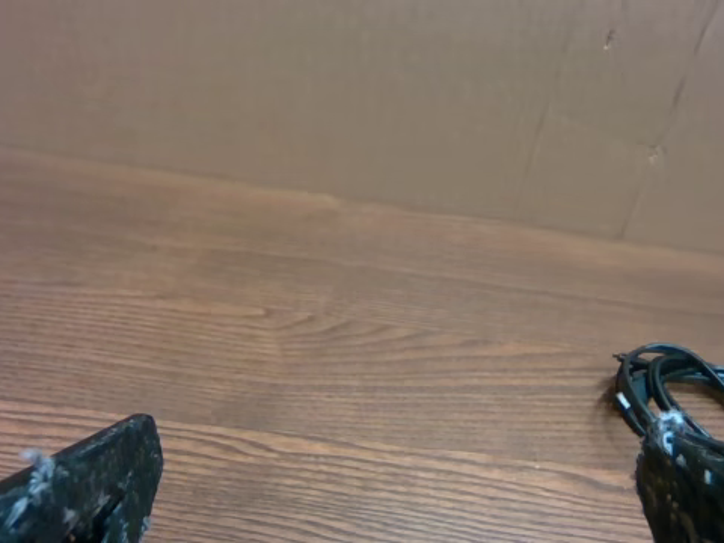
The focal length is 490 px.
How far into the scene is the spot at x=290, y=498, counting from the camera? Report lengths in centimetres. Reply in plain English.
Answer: The z-distance from the camera to the spot at x=290, y=498 is 26.6cm.
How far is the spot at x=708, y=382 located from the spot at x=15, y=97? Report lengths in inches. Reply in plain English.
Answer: In the real scene, the spot at x=708, y=382 and the spot at x=15, y=97 are separated by 30.6in, point to point.
